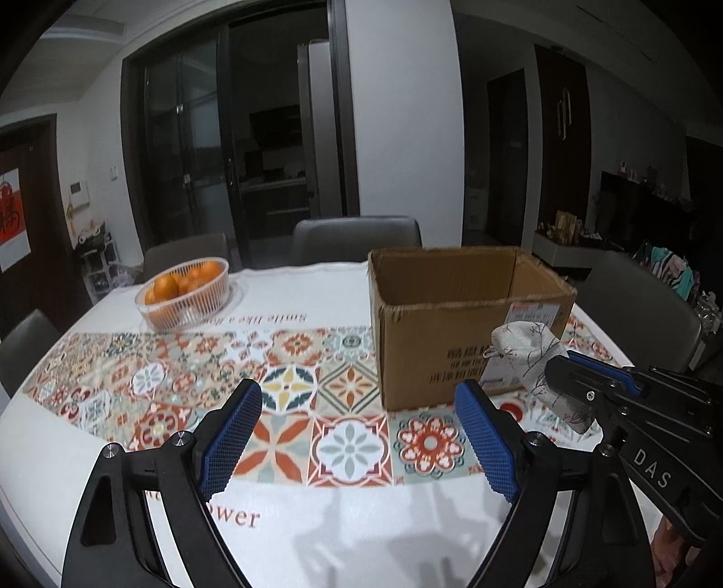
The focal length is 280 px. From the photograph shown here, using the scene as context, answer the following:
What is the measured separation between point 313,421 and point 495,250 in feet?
1.13

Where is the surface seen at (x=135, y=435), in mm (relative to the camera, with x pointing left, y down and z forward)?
(326, 187, 275)

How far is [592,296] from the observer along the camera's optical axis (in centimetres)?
49.8

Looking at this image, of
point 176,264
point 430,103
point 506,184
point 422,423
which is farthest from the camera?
point 506,184

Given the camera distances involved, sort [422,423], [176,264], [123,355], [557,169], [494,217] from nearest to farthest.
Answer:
[422,423] → [123,355] → [176,264] → [557,169] → [494,217]

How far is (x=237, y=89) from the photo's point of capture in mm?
2446

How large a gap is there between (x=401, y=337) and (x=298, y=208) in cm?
326.4

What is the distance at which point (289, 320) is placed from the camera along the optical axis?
1.713ft

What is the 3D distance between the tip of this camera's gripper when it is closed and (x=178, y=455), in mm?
88

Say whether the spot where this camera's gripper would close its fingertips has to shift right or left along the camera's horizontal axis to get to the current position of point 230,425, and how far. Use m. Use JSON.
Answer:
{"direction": "left", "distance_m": 0.044}

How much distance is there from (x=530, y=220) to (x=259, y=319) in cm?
276.8

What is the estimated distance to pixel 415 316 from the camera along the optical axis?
0.25 m

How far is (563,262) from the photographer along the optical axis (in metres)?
1.93

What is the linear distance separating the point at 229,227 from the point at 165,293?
4.113 feet

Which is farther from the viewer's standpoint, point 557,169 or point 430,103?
point 557,169

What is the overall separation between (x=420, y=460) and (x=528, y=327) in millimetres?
190

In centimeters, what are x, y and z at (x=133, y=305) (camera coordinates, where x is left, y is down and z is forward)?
(67.8, -0.7, 63.5)

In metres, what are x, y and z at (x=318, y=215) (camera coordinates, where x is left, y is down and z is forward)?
(0.251, -0.579, 1.680)

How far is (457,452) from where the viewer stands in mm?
265

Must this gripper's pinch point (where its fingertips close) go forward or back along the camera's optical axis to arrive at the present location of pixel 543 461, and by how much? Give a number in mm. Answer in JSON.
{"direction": "back", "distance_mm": 73}

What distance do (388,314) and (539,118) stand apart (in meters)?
2.79

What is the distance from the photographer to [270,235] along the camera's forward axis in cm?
333.7

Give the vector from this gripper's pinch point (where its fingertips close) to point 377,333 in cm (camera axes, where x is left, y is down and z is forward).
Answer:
(-2.0, -0.9, 15.4)

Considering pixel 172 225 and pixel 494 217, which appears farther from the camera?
pixel 494 217

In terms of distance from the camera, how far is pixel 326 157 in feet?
4.73

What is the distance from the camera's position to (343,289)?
0.61 m

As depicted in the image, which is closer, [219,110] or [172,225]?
[219,110]
